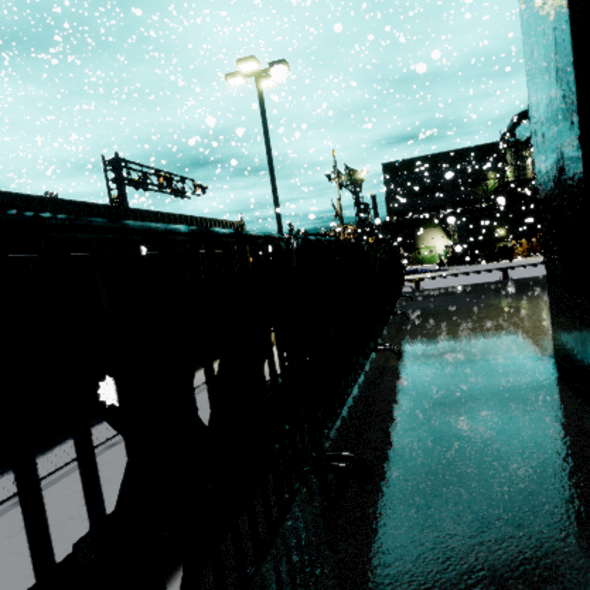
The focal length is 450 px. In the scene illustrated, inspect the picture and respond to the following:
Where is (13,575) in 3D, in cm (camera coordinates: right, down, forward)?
(-259, 259, 426)

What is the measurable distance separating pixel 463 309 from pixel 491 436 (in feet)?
13.4

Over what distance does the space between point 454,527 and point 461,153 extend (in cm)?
6684

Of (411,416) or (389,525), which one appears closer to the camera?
(389,525)

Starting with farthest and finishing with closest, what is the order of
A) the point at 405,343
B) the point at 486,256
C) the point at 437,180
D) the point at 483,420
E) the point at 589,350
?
the point at 437,180
the point at 486,256
the point at 405,343
the point at 589,350
the point at 483,420

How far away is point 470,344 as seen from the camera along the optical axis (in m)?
3.76

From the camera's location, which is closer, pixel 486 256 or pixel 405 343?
pixel 405 343

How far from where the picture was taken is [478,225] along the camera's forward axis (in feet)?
153

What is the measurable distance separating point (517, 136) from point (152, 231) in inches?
2341

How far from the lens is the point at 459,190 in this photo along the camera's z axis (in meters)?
61.7

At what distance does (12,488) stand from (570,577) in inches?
269

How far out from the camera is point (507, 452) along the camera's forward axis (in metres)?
1.79

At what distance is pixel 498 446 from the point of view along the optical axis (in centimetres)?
185

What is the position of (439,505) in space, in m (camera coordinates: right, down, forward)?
(0.49, 0.71, 1.49)

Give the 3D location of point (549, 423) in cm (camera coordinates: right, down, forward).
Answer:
(115, 58, 199)

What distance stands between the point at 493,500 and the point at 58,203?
28.5 ft

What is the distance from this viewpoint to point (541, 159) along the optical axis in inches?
109

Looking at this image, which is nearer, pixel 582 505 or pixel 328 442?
pixel 582 505

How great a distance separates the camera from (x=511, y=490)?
1515mm

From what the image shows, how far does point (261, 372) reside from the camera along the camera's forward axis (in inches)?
50.4

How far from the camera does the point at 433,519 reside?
4.66ft

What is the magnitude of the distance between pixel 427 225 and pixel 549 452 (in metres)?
64.9

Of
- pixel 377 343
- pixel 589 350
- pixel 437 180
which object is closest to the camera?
pixel 589 350
